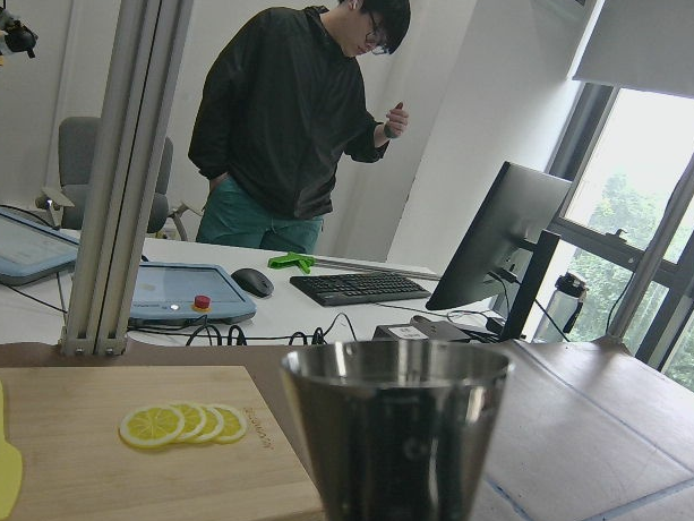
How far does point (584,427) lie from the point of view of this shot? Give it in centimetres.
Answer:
The estimated depth of point (584,427) from the camera is 84 cm.
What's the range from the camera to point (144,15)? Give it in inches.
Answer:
Point (144,15) is at a depth of 20 in.
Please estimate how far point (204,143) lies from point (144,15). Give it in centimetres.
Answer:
Taking depth into account, point (204,143) and point (144,15) are 107 cm apart.
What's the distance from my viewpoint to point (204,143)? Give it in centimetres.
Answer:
Seen from the camera, point (204,143) lies at a depth of 154 cm.
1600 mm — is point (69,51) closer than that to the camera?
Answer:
no
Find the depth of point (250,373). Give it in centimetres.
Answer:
Point (250,373) has a depth from the camera of 69 cm.
